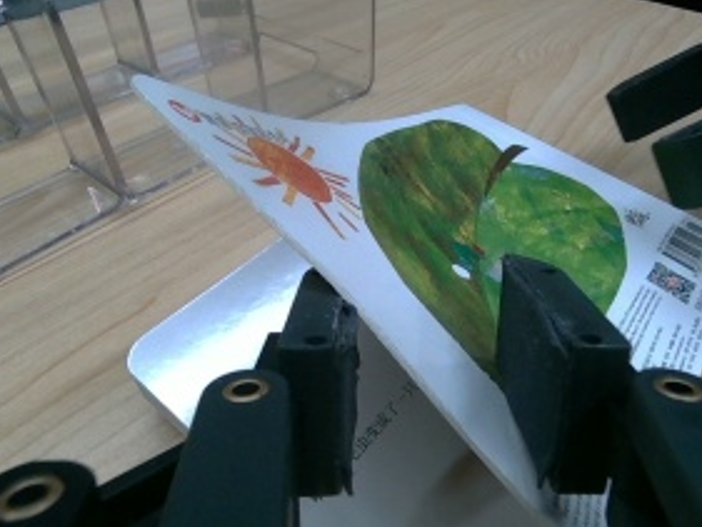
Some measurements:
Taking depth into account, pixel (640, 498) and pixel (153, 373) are 137 millimeters apart.
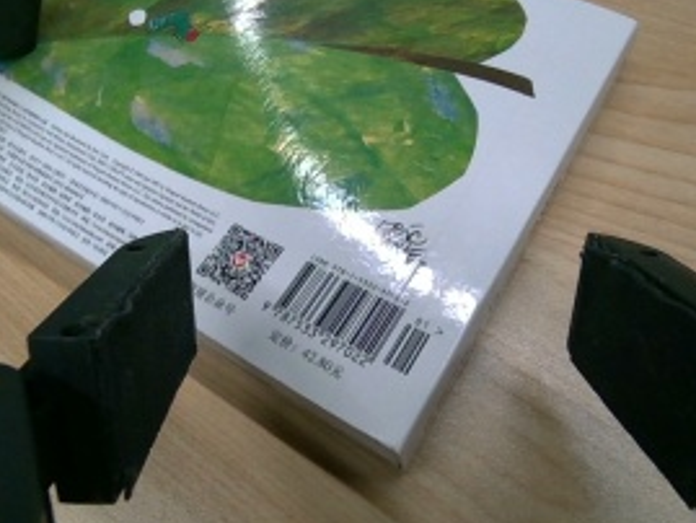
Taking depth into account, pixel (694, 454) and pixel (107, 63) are 156 millimeters apart.
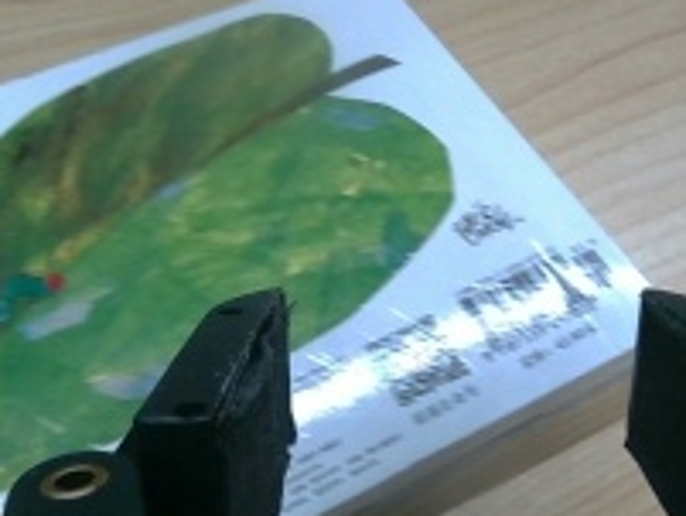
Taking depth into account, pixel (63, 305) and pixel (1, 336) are 12 millimeters apart.
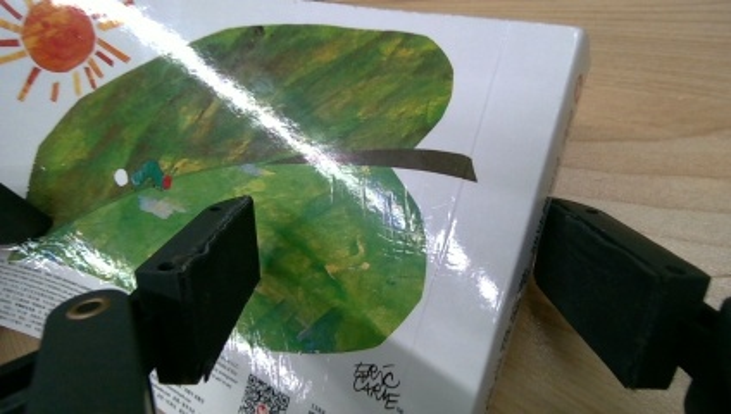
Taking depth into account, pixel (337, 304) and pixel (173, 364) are 36 millimeters apart.
